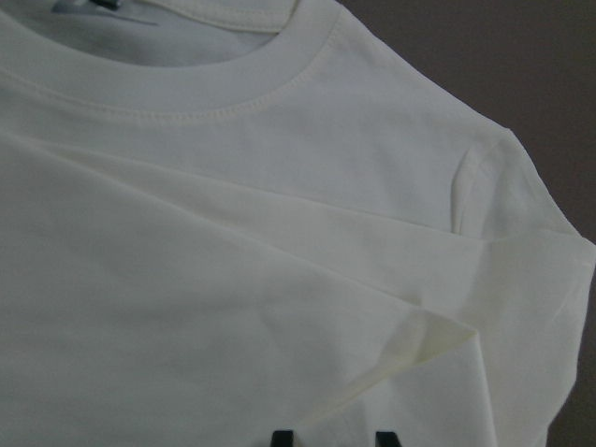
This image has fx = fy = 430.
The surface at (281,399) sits 6.4 in from the camera.
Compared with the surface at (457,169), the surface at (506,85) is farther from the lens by 1.4 in.
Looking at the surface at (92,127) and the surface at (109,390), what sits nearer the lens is the surface at (109,390).
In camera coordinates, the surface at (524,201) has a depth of 9.6 in.
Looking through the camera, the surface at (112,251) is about 6.1 in away.
